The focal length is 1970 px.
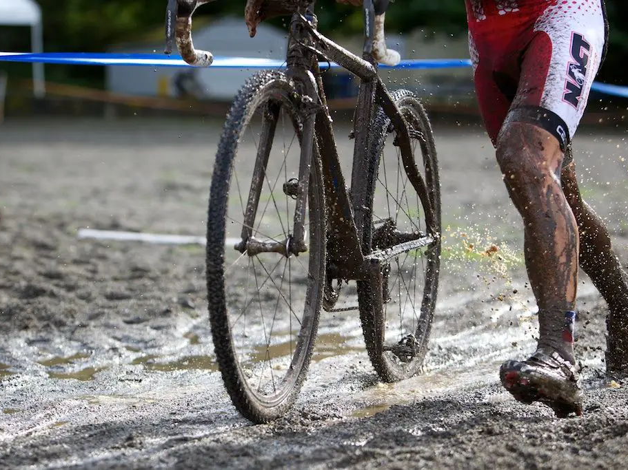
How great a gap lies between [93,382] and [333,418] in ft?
5.25

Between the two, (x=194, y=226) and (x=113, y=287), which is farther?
(x=194, y=226)

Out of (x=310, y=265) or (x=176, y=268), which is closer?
(x=310, y=265)

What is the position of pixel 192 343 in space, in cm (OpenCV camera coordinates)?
(-58, 52, 939)

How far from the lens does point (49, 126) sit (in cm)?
4416

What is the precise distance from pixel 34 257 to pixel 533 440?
7906 mm

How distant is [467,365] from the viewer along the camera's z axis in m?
8.48

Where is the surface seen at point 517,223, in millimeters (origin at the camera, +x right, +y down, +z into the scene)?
(1621, -93, 15710)

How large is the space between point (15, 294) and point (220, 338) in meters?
5.66

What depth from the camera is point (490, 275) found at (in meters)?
12.3

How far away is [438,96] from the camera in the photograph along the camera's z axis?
1863 inches

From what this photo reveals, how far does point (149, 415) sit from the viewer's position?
22.3 feet

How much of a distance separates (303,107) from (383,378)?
65.0 inches

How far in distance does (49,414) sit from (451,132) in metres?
32.9

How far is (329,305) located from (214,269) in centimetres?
165

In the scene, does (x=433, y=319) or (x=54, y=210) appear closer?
(x=433, y=319)

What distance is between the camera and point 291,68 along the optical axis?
648 cm

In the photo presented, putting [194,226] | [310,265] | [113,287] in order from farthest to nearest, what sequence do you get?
[194,226], [113,287], [310,265]

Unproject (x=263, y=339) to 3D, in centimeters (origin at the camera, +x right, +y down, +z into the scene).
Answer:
(-24, 50, 940)

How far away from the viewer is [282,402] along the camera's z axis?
258 inches

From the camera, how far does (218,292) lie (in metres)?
5.71

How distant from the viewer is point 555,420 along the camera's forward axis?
6.42 m

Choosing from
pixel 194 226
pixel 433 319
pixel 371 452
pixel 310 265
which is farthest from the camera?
pixel 194 226
